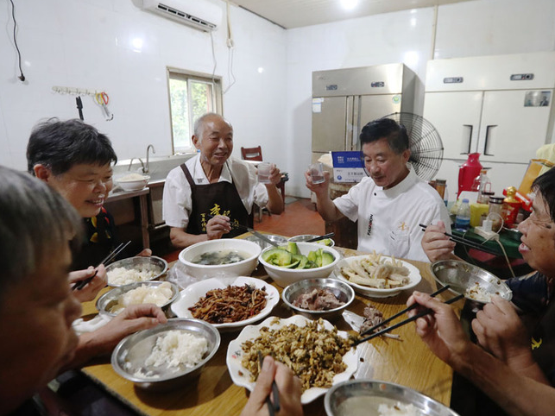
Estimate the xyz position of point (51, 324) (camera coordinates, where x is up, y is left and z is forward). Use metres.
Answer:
(-0.19, 0.37, 0.54)

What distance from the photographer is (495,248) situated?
216cm

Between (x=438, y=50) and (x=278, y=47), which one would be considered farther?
(x=278, y=47)

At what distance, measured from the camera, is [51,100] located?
3.93 metres

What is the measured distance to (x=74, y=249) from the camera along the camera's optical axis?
26.1 inches

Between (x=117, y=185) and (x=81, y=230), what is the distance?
3.53 m

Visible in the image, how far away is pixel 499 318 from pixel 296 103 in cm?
742

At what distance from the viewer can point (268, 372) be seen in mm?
807

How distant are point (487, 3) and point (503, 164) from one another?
120 inches

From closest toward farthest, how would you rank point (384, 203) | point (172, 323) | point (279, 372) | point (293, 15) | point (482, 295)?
point (279, 372), point (172, 323), point (482, 295), point (384, 203), point (293, 15)

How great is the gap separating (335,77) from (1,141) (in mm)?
5407

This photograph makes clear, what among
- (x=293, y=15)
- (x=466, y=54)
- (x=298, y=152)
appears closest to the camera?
(x=466, y=54)

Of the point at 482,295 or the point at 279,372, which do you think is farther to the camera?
the point at 482,295

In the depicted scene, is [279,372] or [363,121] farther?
[363,121]

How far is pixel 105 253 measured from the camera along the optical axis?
223 centimetres

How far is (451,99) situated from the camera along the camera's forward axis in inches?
205

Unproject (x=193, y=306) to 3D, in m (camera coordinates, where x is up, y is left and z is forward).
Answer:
(-0.40, 0.33, 1.28)

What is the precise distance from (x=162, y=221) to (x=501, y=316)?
4.19 metres

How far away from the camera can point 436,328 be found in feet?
3.35

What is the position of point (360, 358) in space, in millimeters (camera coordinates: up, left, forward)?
(-512, -286, 1033)

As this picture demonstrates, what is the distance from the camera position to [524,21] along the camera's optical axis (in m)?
4.99

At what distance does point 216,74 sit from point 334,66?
2.85 meters

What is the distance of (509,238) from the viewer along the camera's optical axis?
2232mm
